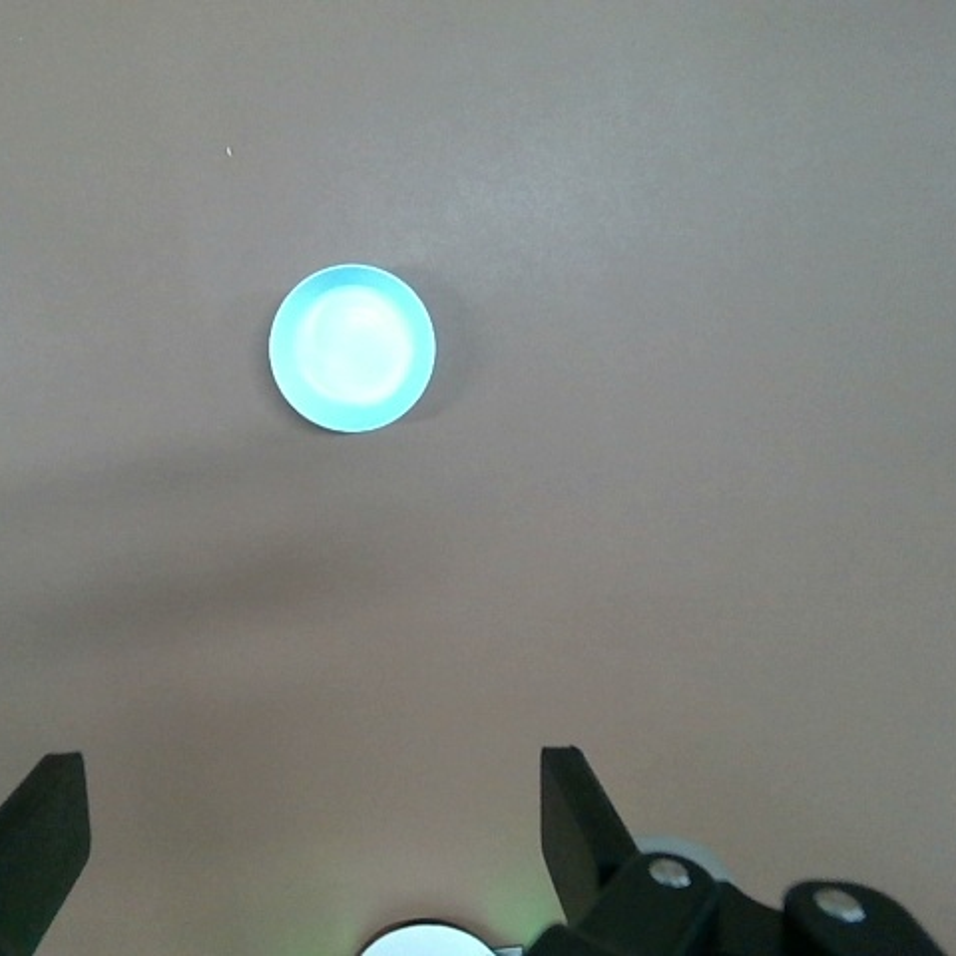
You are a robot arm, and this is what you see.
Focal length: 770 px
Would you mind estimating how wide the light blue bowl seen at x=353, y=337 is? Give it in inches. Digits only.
4.8
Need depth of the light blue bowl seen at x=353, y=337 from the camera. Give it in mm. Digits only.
584
